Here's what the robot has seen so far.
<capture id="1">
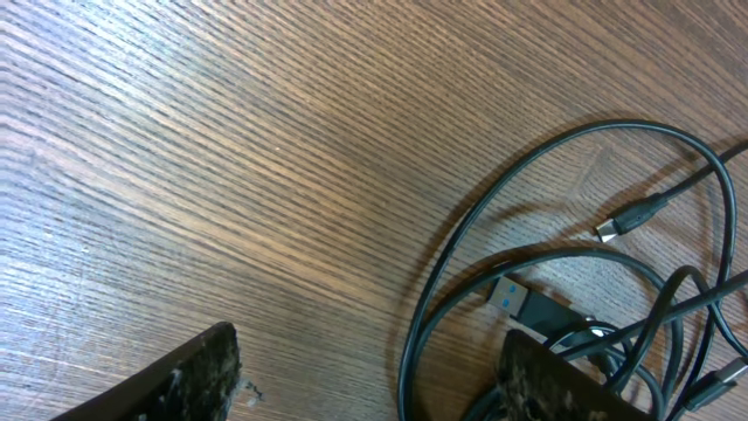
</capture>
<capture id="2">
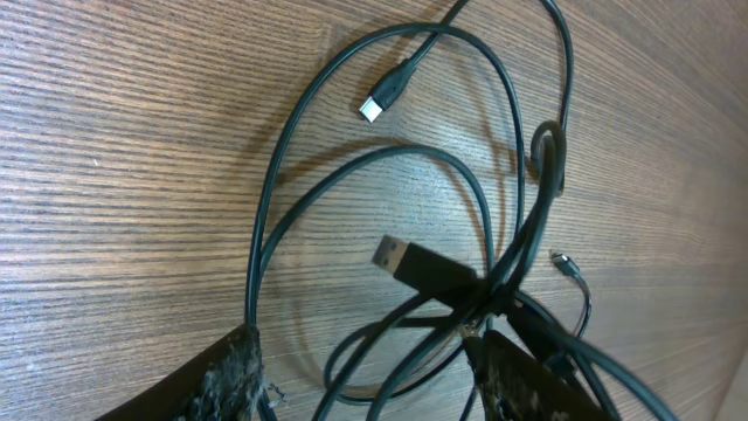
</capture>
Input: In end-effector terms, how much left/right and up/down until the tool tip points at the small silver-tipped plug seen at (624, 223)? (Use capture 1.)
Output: Right 0.10 m, then up 0.00 m.
